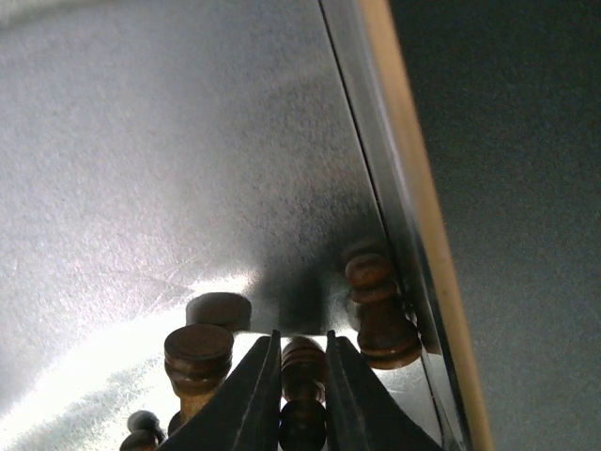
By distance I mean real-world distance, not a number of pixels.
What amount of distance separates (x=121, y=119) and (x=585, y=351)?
0.15 m

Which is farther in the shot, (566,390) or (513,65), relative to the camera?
(566,390)

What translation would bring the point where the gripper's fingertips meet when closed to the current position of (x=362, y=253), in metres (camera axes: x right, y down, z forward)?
(0.016, -0.026, 0.003)

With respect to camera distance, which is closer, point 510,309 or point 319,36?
point 319,36

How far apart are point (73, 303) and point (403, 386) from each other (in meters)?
0.10

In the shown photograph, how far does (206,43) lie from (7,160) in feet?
0.20

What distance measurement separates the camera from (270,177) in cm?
9.4

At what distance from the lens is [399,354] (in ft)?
0.30

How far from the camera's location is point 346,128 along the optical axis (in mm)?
90

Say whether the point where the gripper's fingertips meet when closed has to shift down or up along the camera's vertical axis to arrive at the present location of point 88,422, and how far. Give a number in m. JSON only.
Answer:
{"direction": "down", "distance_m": 0.030}

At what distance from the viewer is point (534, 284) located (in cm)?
10.4

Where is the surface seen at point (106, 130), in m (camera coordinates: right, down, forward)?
(-0.049, -0.025, 0.092)

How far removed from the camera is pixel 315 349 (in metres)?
0.10

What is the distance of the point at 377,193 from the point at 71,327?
0.317 ft

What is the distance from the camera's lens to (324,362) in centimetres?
10.0

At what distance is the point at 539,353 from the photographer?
110mm

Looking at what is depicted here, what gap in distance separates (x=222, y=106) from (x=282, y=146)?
17 mm

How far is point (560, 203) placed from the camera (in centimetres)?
9.7

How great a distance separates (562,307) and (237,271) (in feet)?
0.31

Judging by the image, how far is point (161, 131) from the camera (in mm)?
92

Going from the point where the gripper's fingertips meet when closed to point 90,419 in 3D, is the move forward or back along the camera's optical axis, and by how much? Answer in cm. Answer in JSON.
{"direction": "forward", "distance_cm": 2.2}

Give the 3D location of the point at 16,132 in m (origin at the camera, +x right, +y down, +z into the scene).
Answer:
(-0.073, -0.024, 0.093)

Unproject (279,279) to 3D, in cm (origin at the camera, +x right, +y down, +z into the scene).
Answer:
(-0.6, 1.4, 10.2)

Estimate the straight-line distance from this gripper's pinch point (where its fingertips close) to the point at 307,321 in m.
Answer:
0.01
